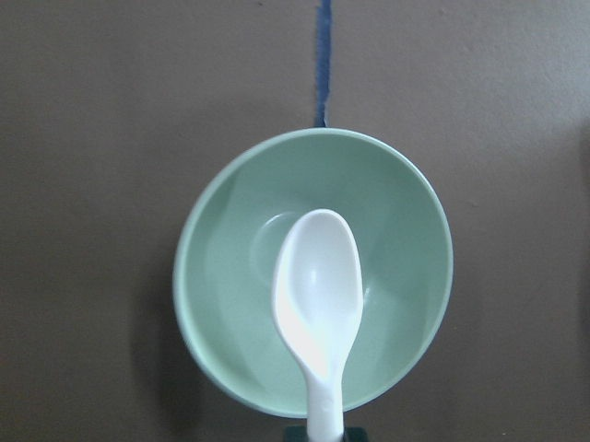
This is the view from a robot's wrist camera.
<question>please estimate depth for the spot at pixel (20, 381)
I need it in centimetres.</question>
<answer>21.8 centimeters.</answer>
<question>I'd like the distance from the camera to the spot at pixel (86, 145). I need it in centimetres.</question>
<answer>22.0 centimeters.</answer>
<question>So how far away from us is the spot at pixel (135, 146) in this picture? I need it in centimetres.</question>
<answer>22.7 centimeters.</answer>
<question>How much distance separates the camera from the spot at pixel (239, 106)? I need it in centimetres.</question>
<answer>24.0 centimeters.</answer>
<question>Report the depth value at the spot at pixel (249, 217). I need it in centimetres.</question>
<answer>23.4 centimeters.</answer>
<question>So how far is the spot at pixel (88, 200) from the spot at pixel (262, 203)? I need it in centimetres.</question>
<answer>9.0 centimeters.</answer>
